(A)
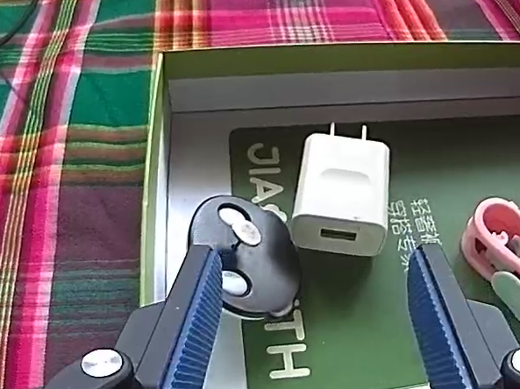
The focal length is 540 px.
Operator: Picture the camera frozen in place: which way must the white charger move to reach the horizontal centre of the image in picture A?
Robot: Left.
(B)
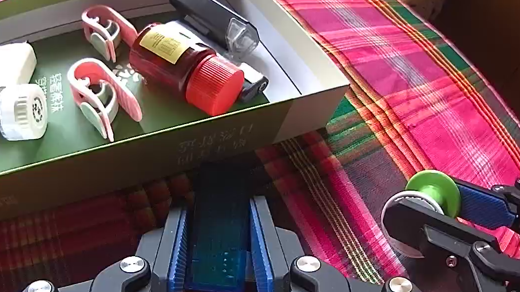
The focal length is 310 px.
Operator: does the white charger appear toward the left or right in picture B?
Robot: Left.
